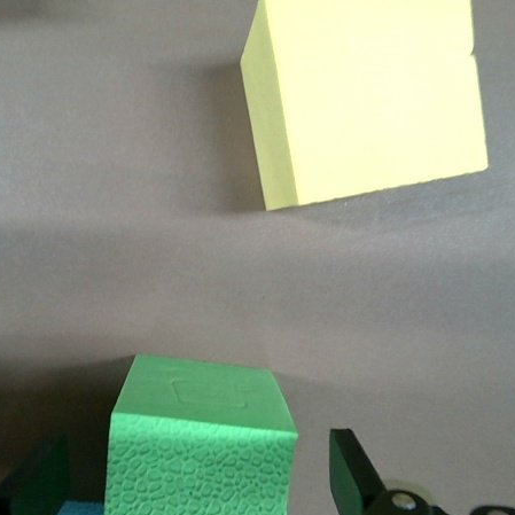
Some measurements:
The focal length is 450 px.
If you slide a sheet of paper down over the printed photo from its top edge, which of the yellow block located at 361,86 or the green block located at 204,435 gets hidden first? the yellow block
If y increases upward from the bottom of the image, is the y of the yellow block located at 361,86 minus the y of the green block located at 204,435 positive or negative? positive
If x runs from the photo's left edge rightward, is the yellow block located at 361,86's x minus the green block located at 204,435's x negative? no
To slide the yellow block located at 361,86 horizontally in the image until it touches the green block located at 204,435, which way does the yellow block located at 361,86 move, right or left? left
